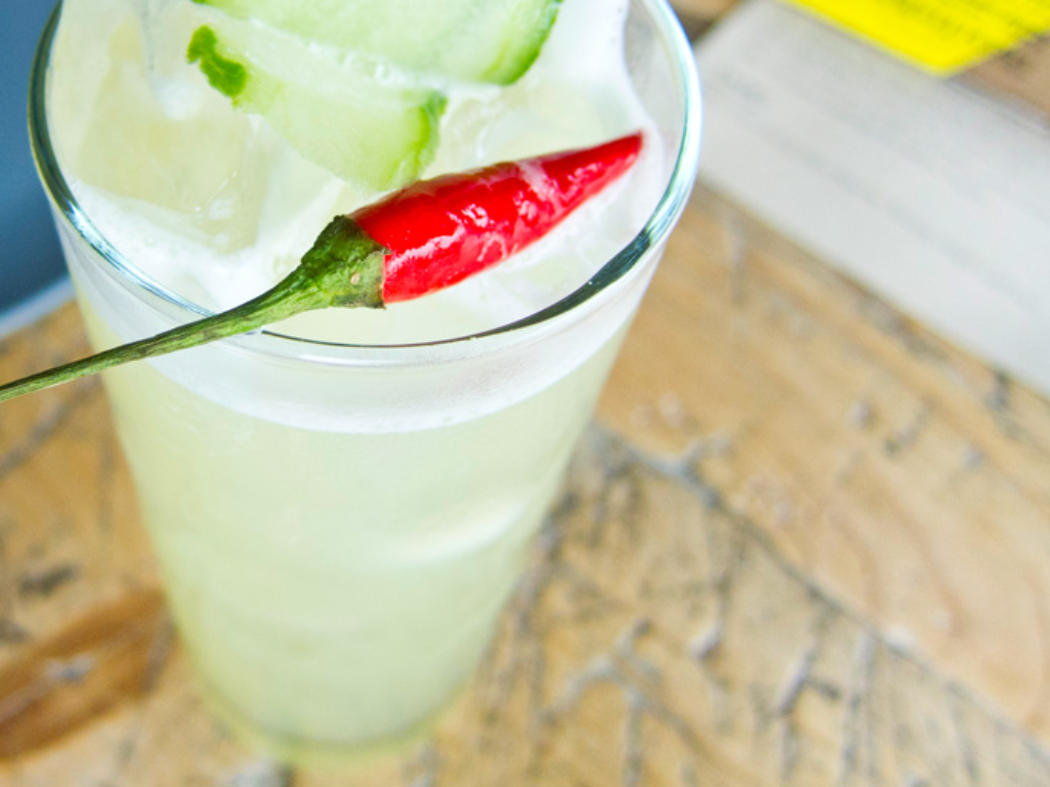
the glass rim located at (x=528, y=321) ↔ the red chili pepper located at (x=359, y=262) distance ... 2.3 centimetres
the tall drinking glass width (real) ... 9.1 centimetres
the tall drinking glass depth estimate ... 21.6 centimetres
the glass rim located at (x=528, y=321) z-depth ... 19.8 centimetres
